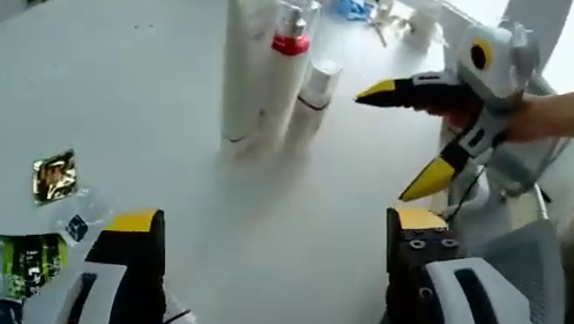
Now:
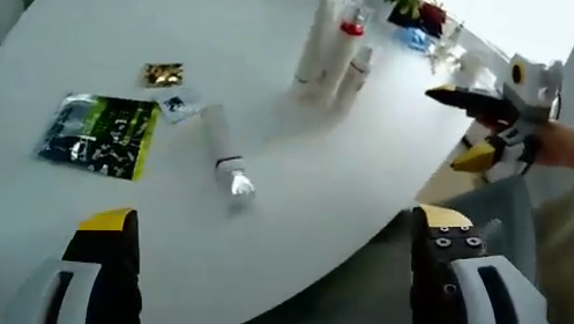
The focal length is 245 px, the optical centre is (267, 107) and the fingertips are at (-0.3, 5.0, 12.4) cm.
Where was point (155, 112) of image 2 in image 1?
[62, 248]
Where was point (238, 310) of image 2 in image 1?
out of view
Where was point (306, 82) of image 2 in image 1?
[240, 139]
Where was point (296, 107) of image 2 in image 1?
[235, 170]
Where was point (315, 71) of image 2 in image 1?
[249, 114]
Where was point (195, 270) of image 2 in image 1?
out of view
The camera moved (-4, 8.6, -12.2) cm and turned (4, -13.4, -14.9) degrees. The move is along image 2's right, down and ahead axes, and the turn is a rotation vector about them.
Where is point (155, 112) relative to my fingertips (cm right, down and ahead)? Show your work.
In image 1: (62, 248)
Lens distortion: too large to triangulate
Estimated depth ≈ 29.6 cm
Right of the camera ≈ -14.7 cm
Down from the camera ≈ 0.7 cm
From the fingertips = (right, down, depth) - fingertips = (-14.7, 0.7, 29.6) - (-0.3, 5.0, 12.4) = (-14.4, -4.3, 17.2) cm
Between the fingers? no
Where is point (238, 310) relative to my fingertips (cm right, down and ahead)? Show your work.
In image 1: out of view, so can't triangulate
Estimated depth ≈ 15.3 cm
Right of the camera ≈ -2.5 cm
Down from the camera ≈ 17.2 cm
From the fingertips = (right, down, depth) - fingertips = (-2.5, 17.2, 15.3) - (-0.3, 5.0, 12.4) = (-2.2, 12.2, 2.9) cm
Between the fingers? no
